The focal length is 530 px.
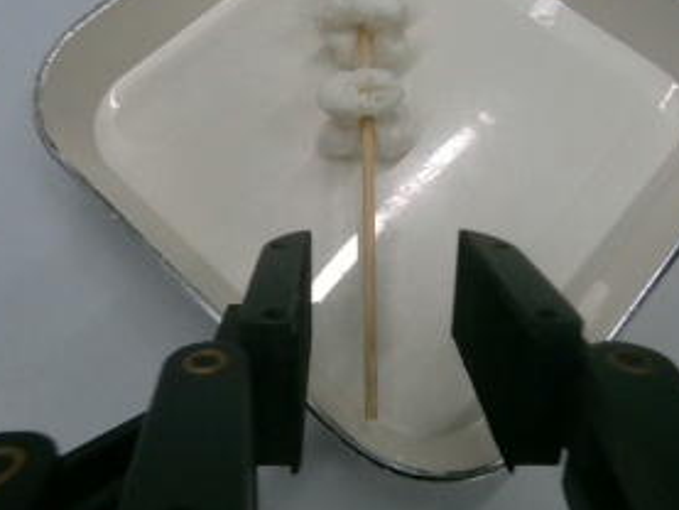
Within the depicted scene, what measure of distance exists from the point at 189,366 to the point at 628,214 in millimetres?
125

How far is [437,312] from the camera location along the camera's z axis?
13.2cm

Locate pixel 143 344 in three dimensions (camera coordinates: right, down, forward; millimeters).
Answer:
(-48, 22, 129)

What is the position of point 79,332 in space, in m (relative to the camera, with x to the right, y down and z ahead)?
(-0.064, 0.019, 0.129)

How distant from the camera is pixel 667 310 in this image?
0.137 metres

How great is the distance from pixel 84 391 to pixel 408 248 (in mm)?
86

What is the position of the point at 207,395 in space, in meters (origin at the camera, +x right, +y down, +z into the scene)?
(-0.016, 0.017, 0.063)

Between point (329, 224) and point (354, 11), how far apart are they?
0.203ft

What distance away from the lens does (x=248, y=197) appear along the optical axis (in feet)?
0.463

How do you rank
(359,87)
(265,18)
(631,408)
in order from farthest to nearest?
(265,18)
(359,87)
(631,408)

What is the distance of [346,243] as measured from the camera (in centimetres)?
13.8

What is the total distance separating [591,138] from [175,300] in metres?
0.122

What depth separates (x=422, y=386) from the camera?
4.97 inches

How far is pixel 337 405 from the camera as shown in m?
0.116

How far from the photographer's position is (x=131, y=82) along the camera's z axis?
0.496 feet

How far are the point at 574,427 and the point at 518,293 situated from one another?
20mm

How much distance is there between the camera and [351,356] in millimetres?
128

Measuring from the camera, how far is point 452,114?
0.151 meters

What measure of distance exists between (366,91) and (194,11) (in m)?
0.061

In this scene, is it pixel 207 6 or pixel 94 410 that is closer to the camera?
pixel 94 410

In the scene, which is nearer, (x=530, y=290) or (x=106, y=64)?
(x=530, y=290)

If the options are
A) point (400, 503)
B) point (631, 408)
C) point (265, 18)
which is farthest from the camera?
point (265, 18)
